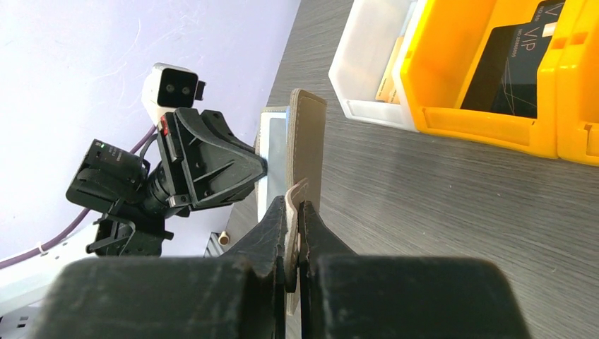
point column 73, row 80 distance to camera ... 60.5 cm
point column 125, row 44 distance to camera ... 63.2 cm
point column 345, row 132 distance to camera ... 44.9 cm
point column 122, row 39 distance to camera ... 62.7 cm
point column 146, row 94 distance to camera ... 33.7 cm
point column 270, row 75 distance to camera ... 75.3 cm
